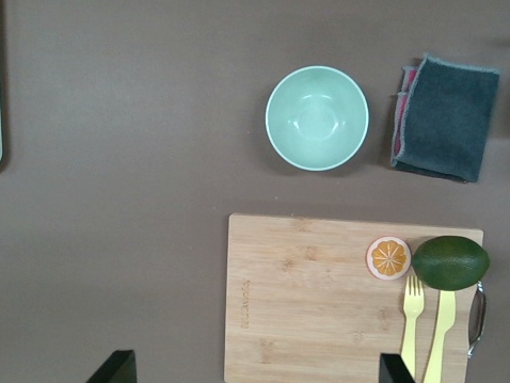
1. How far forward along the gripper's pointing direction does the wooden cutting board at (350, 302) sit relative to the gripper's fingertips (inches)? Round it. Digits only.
15
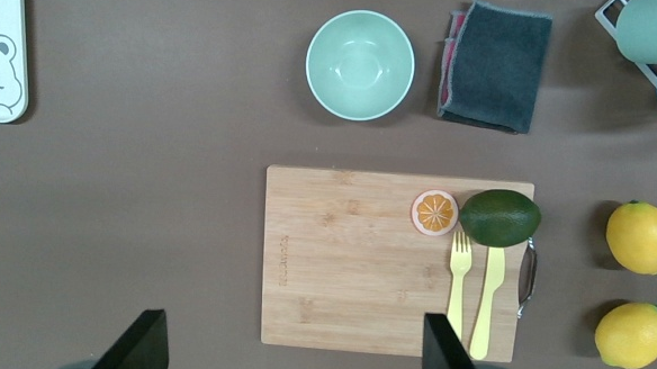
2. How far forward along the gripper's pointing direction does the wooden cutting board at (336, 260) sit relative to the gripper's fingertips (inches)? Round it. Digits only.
15
